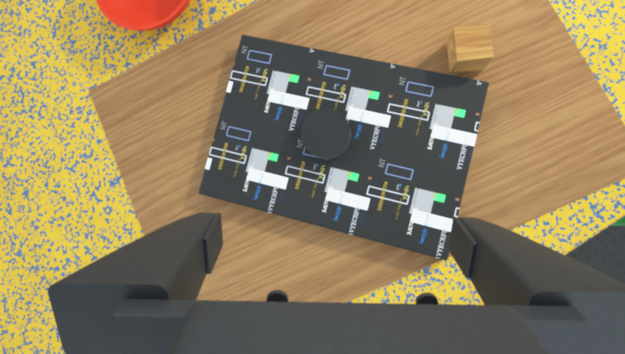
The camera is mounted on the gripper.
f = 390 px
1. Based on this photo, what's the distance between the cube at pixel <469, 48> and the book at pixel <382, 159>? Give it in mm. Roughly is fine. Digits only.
109
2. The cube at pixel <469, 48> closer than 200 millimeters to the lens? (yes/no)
No.
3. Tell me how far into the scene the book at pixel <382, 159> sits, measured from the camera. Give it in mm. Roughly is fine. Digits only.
317
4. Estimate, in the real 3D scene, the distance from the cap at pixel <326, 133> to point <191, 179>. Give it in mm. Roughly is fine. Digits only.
132
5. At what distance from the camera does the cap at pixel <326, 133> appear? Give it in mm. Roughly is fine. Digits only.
313
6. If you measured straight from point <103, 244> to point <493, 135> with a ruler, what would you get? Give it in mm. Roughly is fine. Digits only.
357
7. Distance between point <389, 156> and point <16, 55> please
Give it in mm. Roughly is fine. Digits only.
384
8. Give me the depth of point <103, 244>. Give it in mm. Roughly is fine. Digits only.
358
